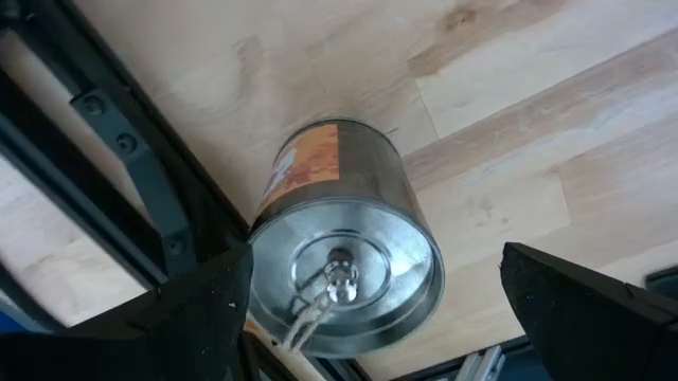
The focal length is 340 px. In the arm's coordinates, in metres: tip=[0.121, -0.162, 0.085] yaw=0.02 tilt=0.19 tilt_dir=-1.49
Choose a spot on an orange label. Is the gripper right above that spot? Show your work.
Orange label: pixel (307, 162)
Where the gripper would land: (369, 223)
Error right in the image ≈ -0.025 m
Error up in the image ≈ 0.008 m
Image right, in the arm's axes = (cos(yaw), sin(yaw)) = (cos(0.02), sin(0.02)) = (1.000, 0.020)
Image up, in the arm's axes = (-sin(yaw), cos(yaw)) = (-0.020, 1.000)
Move = error right × image right + error up × image up = -0.025 × (1.000, 0.020) + 0.008 × (-0.020, 1.000) = (-0.025, 0.007) m
New position = tip + move = (0.121, -0.162) + (-0.025, 0.007) = (0.096, -0.155) m
Length of the move = √((-0.025)² + 0.007²) = 0.026 m
Lined up (within 0.02 m)? 0.026 ≥ 0.02, so no
